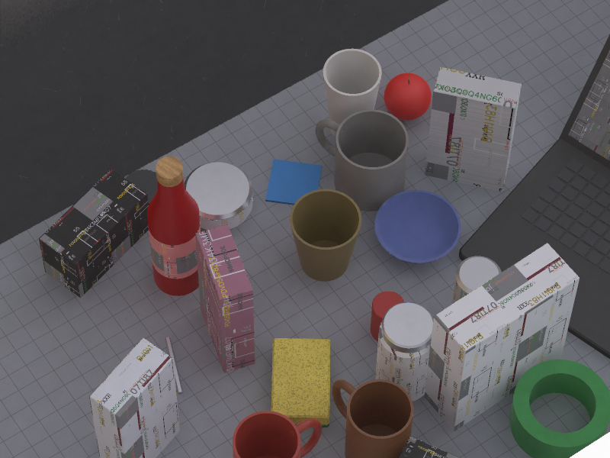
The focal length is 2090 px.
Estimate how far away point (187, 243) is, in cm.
240.5
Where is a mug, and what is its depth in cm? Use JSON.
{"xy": [367, 156], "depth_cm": 260.1}
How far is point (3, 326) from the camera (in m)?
2.473
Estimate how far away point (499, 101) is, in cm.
243.4
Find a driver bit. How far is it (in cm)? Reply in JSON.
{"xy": [177, 373], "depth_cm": 243.4}
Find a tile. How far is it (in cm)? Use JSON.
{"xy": [292, 181], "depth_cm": 258.2}
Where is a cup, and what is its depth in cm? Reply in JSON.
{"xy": [351, 83], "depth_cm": 259.9}
